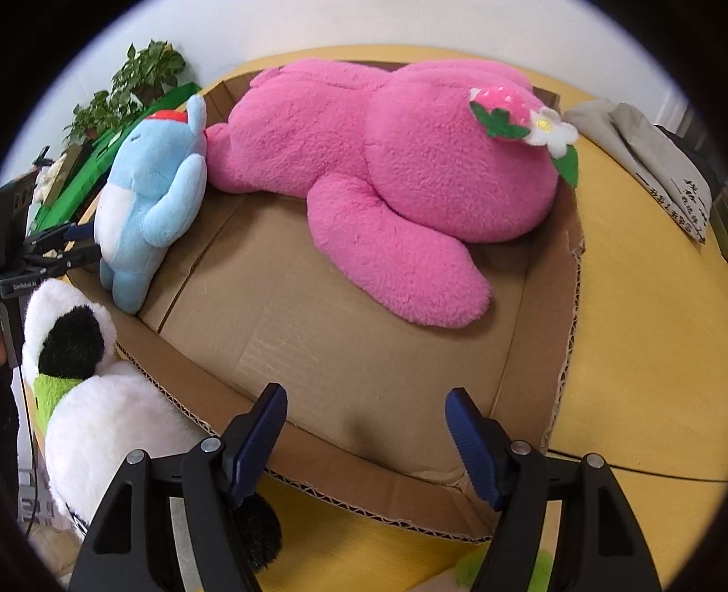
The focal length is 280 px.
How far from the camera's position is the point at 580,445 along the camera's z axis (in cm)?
13.7

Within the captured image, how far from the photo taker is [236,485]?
0.062 metres

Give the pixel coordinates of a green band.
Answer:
(54, 396)

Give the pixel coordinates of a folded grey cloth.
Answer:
(645, 150)

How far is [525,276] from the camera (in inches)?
7.23

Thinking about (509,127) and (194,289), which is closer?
(509,127)

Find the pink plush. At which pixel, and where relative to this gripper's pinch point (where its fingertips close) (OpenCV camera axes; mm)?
(386, 172), offset (11, -120, 21)

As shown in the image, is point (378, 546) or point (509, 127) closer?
point (509, 127)

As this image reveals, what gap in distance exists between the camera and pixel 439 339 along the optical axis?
0.177m

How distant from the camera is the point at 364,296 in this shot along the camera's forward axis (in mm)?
192

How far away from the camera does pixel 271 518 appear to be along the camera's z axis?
9.8cm

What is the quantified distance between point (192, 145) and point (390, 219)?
7.49 inches

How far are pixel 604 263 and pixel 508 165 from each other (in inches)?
6.66

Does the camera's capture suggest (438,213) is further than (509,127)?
Yes

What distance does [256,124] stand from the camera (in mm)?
161

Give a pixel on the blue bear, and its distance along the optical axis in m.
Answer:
(145, 201), 0.172 m

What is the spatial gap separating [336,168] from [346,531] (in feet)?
0.771

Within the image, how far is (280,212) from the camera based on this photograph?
0.233 m

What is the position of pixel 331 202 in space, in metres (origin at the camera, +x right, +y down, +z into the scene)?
(-0.023, -0.073, 0.171)

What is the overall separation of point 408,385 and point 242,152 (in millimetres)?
215

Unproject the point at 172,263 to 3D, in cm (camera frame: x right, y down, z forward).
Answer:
(-19.6, -5.2, 23.1)
